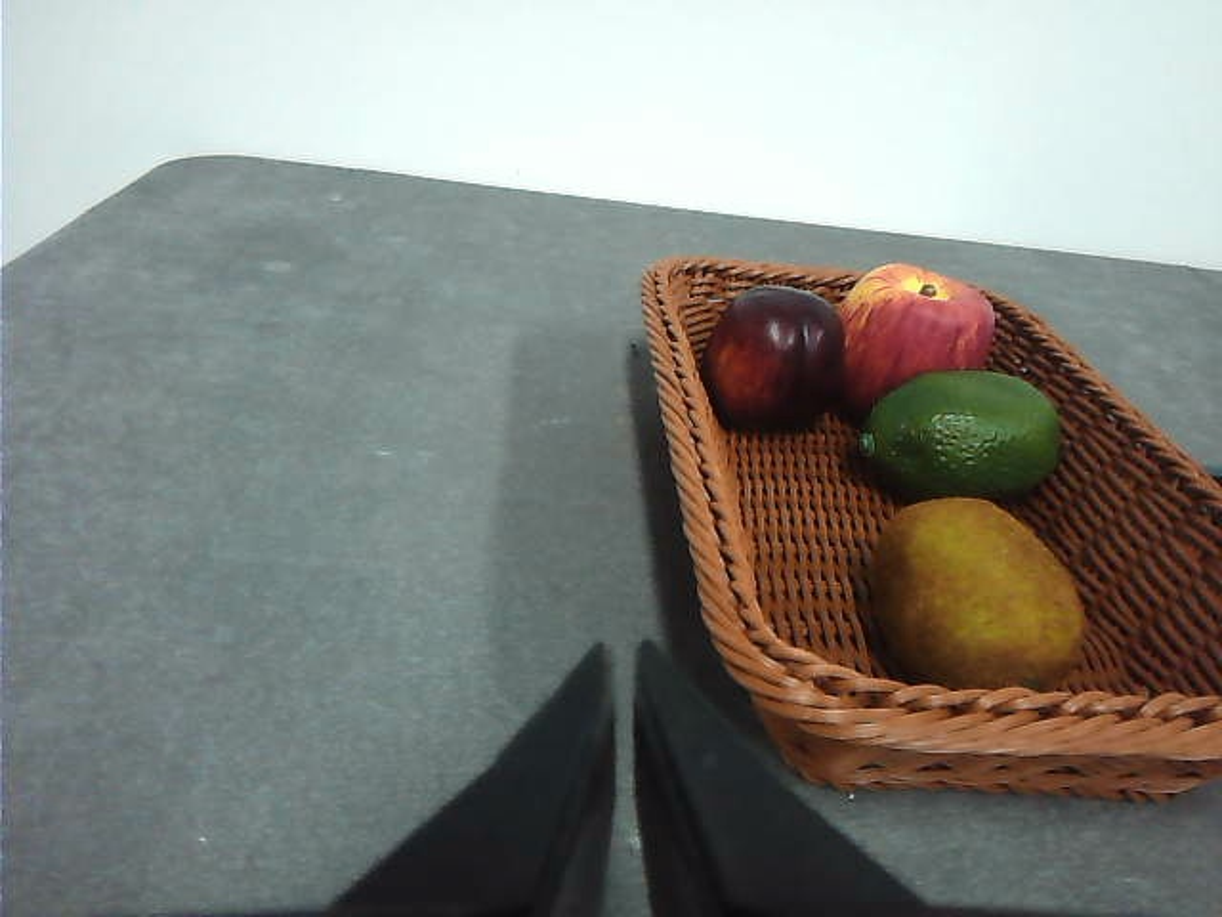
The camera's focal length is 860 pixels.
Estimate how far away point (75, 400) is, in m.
0.372
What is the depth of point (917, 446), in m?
0.344
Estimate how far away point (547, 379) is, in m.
0.443
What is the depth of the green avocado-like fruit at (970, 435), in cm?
33.5
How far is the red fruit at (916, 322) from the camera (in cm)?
37.6
